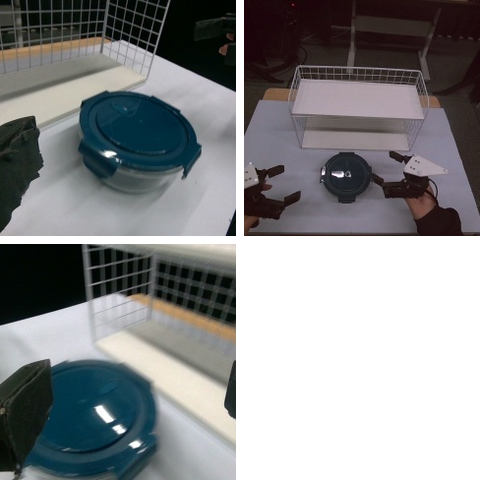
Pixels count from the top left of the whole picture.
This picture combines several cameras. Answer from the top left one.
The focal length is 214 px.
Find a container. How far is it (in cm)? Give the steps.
Pixel: (137, 133)
Endpoints: (79, 142), (197, 142)
Apparent span = 197 - 79 = 118 px
Actual span ~ 13.9 cm
Depth = focal length * actual span / apparent span = 214 * 13.9 / 118 = 25.2 cm
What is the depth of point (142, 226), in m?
0.233
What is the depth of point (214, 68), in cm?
67.2
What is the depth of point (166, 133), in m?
0.260
